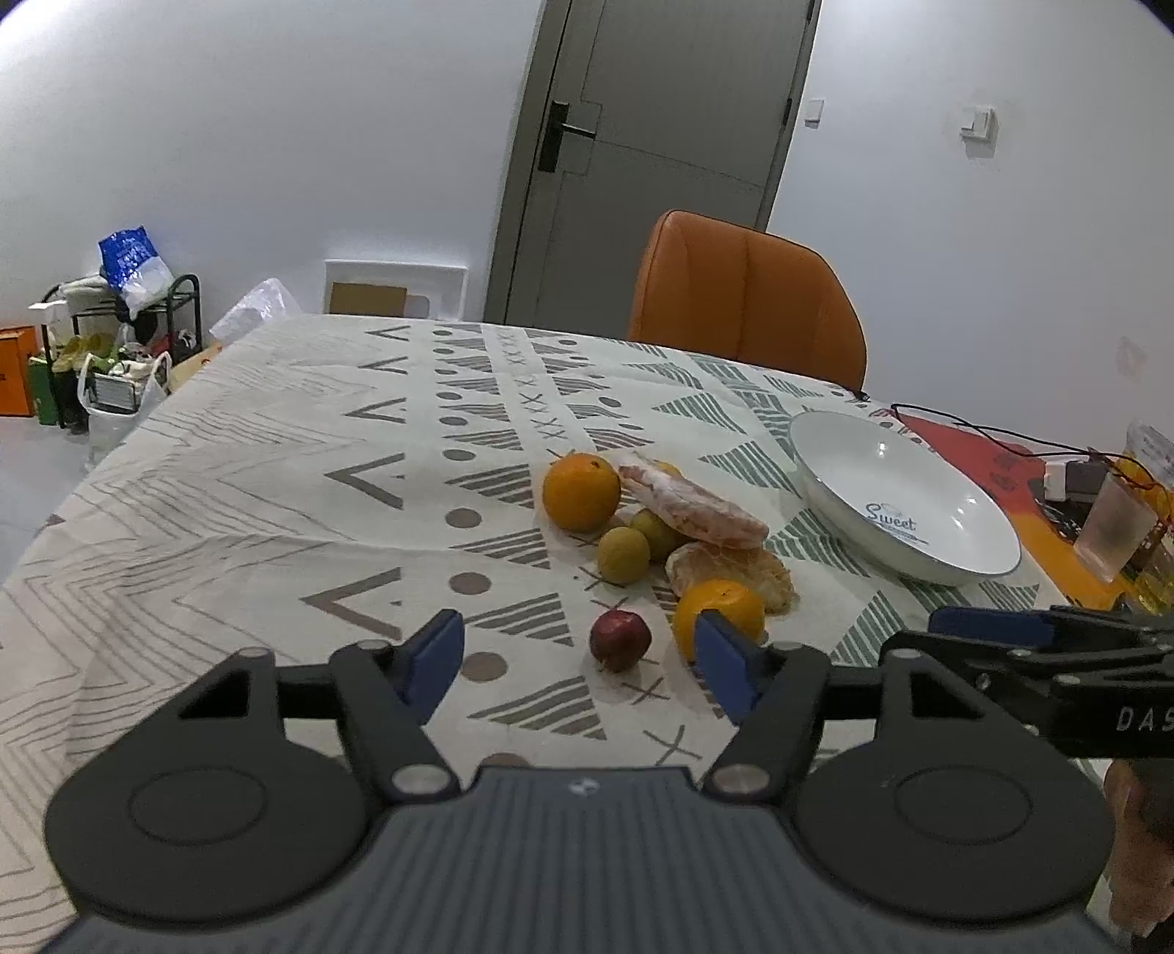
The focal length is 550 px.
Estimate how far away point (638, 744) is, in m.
0.184
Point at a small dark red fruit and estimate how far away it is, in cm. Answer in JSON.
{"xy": [621, 637], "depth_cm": 20.7}
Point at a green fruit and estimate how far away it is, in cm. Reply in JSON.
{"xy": [621, 555], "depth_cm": 25.4}
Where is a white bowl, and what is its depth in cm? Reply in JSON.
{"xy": [890, 494], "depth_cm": 39.8}
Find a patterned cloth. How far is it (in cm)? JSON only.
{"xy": [340, 481], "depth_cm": 26.9}
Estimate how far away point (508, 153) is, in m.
1.422
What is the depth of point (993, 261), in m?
0.824
